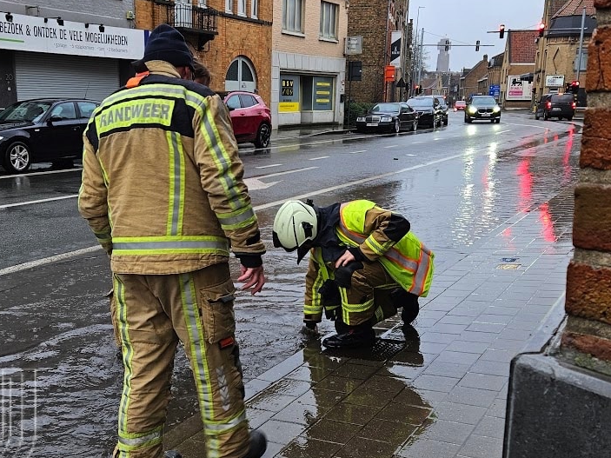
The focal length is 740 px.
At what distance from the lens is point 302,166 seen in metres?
17.2

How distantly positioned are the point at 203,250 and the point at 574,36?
7853 cm

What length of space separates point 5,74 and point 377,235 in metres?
19.0

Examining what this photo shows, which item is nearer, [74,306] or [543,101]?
[74,306]

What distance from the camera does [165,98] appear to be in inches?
116

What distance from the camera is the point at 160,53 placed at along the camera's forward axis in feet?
10.3

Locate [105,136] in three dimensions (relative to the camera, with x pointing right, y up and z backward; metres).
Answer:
(-0.82, 0.38, -3.00)

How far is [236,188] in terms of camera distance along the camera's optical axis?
295 centimetres

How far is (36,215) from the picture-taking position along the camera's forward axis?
9938 mm

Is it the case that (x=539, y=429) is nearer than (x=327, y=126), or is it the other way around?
(x=539, y=429)

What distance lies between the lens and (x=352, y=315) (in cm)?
490

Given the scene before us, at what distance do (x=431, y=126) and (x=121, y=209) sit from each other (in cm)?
3495

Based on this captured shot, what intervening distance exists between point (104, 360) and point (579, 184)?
3815 mm

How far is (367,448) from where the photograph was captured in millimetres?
3439

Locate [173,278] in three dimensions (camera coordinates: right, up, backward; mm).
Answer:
(-543, -203, -2995)

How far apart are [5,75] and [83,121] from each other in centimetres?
605

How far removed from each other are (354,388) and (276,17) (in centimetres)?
3237

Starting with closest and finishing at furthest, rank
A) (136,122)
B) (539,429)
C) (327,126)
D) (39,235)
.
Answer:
1. (539,429)
2. (136,122)
3. (39,235)
4. (327,126)

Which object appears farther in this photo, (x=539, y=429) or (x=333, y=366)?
(x=333, y=366)

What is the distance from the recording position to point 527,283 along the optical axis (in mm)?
6553

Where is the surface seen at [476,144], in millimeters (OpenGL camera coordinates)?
(5697, 2811, -25319)

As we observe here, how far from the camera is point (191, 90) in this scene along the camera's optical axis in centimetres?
299

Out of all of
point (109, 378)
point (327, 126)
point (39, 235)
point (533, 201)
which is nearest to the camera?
point (109, 378)
